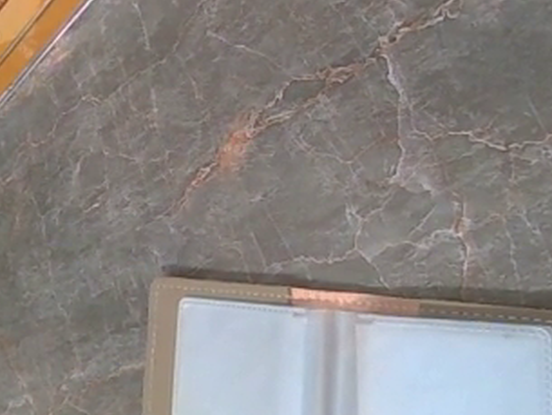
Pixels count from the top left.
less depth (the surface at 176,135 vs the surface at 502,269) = The surface at 502,269.
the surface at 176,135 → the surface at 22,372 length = 130 mm.
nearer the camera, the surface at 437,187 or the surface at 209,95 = The surface at 437,187.
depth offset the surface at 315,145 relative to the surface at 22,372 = -73 mm.
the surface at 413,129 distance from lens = 211 mm.
